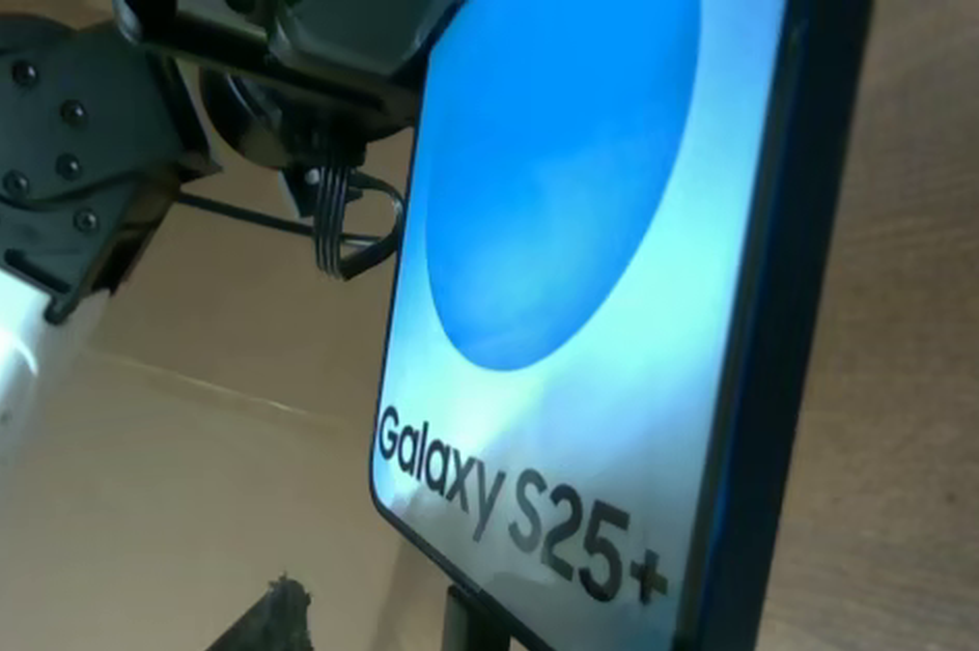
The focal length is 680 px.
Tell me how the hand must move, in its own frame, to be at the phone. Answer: 2.0 cm right, 6.5 cm up, 0.2 cm back.
